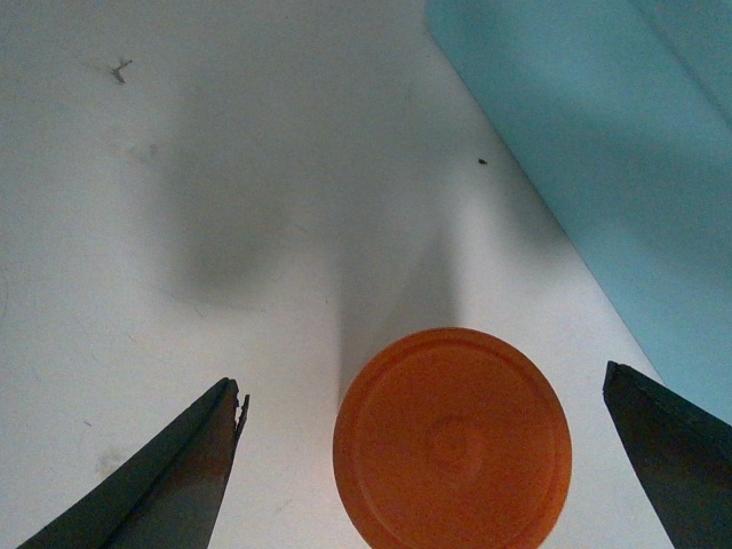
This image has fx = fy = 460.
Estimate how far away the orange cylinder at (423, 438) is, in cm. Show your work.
Physical span ≈ 4.5 cm
Opposite edges: (334, 438), (570, 438)
Span in the image = 570 − 334 = 236 px
Depth = focal length × physical span ÷ span in the image = 460 × 4.5 ÷ 236 = 8.8 cm
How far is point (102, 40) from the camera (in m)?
0.18
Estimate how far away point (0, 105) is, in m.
0.18
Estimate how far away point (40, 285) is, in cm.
16.0
